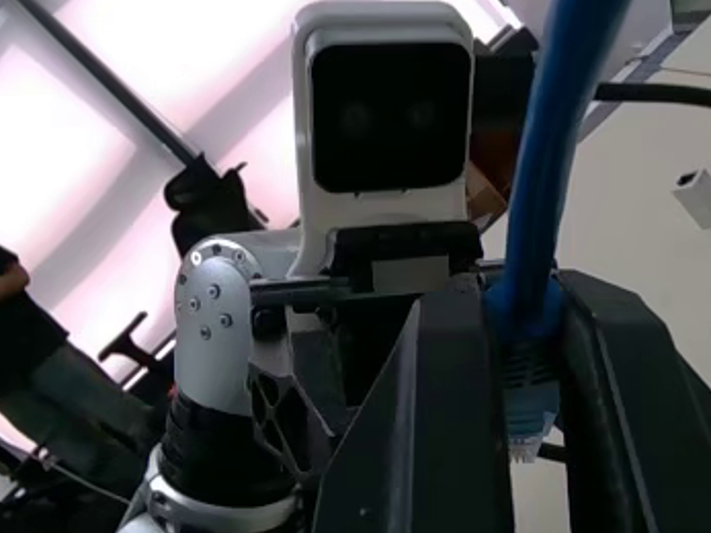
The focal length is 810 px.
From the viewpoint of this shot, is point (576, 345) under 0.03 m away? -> no
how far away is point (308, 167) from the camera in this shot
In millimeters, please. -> Depth: 208 mm.
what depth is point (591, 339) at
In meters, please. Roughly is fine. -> It's roughly 0.08 m from the lens.
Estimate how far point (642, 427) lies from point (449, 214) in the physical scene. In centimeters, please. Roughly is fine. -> roughly 15 cm
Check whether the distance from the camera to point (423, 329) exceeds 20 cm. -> no
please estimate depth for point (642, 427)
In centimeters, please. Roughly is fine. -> The camera is 7 cm from point (642, 427).
